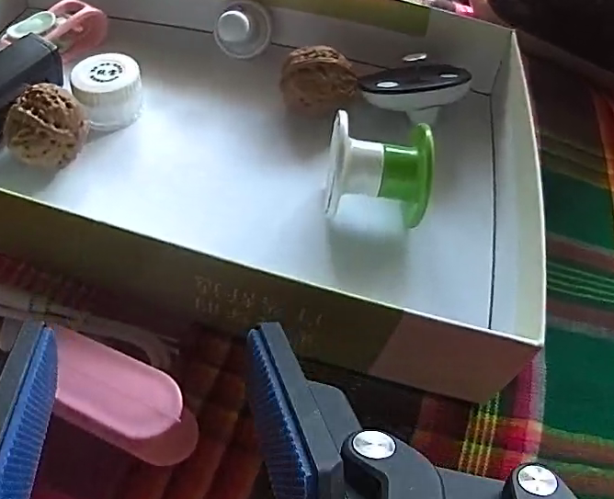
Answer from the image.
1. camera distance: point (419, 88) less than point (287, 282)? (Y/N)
N
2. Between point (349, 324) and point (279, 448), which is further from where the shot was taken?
Point (349, 324)
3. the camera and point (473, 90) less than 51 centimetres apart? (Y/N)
Y
